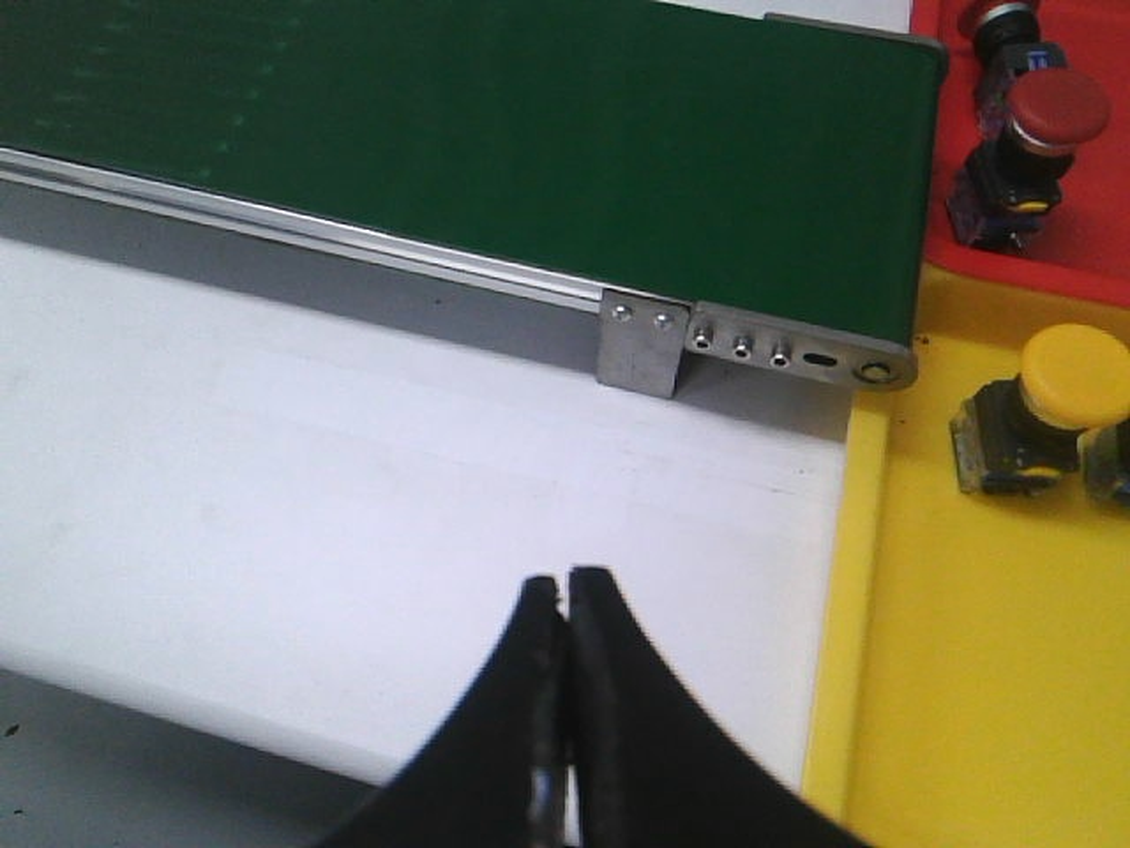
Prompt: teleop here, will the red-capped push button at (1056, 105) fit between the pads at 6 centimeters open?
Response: Yes

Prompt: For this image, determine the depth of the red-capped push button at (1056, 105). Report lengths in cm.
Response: 34.2

